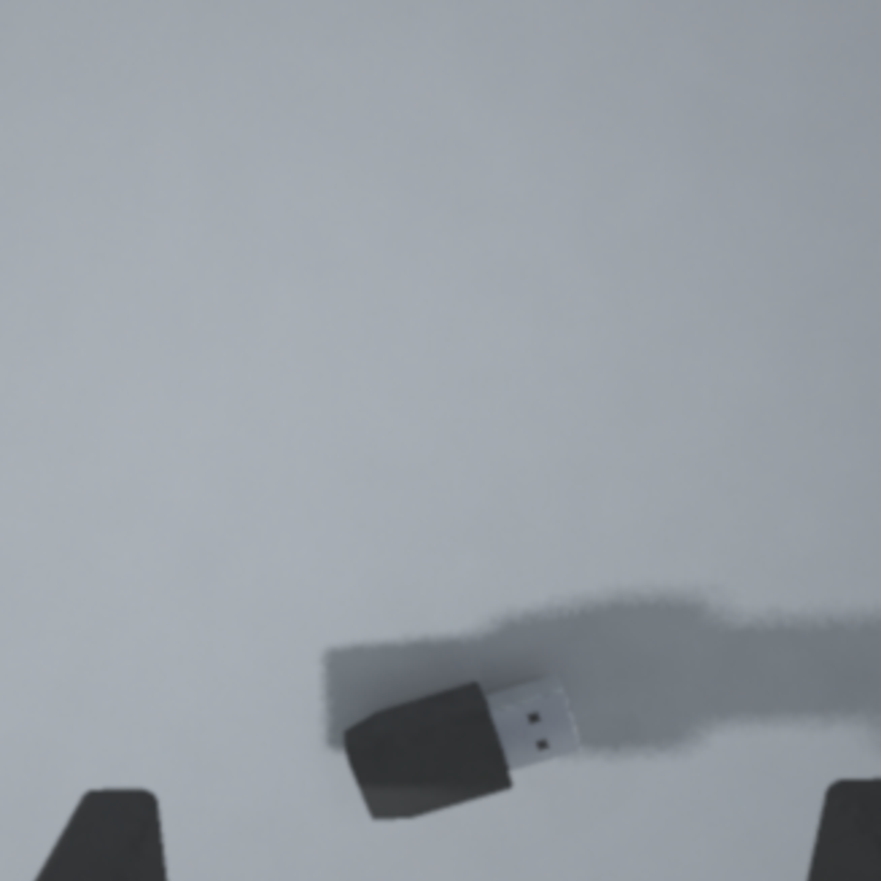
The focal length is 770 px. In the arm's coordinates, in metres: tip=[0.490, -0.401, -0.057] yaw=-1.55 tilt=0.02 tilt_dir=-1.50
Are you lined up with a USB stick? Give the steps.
USB stick: at (456, 744)
Spot straight below the gripper: (462, 739)
Offset right in the picture ≈ -0.001 m
Offset up in the picture ≈ -0.001 m
Picture right, in the arm's axes = (cos(yaw), sin(yaw)) = (cos(-1.55), sin(-1.55)) = (0.021, -1.000)
Picture up, in the arm's axes = (-sin(yaw), cos(yaw)) = (1.000, 0.021)
Move = offset right × picture right + offset up × picture up = -0.001 × (0.021, -1.000) + (-0.001) × (1.000, 0.021) = (-0.001, 0.001) m
Goal = tip + move = (0.490, -0.401) + (-0.001, 0.001) = (0.489, -0.400) m
Distance to move = √((-0.001)² + 0.001²) = 0.001 m
Lined up (within 0.02 m)? 0.001 < 0.02, so yes
